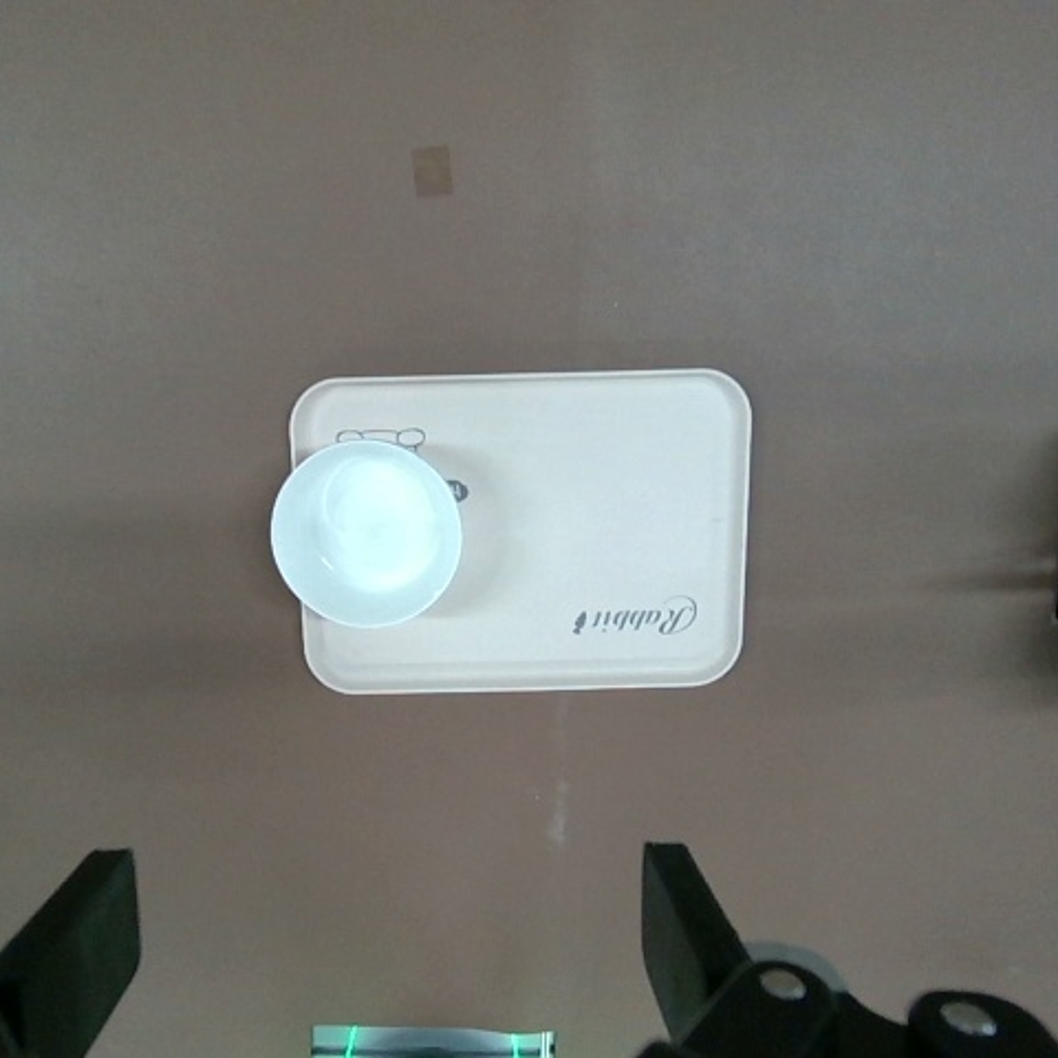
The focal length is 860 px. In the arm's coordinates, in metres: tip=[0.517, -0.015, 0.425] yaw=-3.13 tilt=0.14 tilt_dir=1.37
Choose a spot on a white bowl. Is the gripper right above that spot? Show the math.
White bowl: pixel (364, 527)
Spot straight below the gripper: (448, 505)
Offset right in the picture ≈ -0.057 m
Offset up in the picture ≈ -0.020 m
Picture right, in the arm's axes = (cos(yaw), sin(yaw)) = (cos(-3.13), sin(-3.13)) = (-1.000, -0.012)
Picture up, in the arm's axes = (-sin(yaw), cos(yaw)) = (0.012, -1.000)
Move = offset right × picture right + offset up × picture up = -0.057 × (-1.000, -0.012) + (-0.020) × (0.012, -1.000) = (0.057, 0.021) m
New position = tip + move = (0.517, -0.015) + (0.057, 0.021) = (0.574, 0.006) m
Length of the move = √(0.057² + 0.021²) = 0.061 m
Lined up (within 0.02 m)? 0.061 ≥ 0.02, so no
